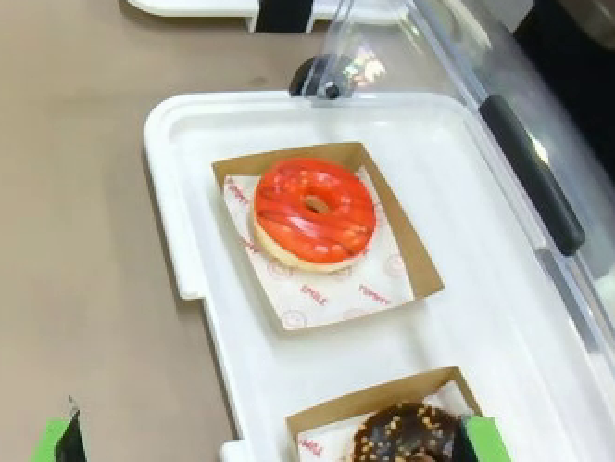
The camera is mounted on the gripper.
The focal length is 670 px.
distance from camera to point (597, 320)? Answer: 11.5 inches
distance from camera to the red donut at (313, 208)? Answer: 18.8 inches
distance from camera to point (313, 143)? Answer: 21.3 inches
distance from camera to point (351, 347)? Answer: 17.8 inches
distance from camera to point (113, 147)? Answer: 19.9 inches
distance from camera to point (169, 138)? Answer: 19.3 inches
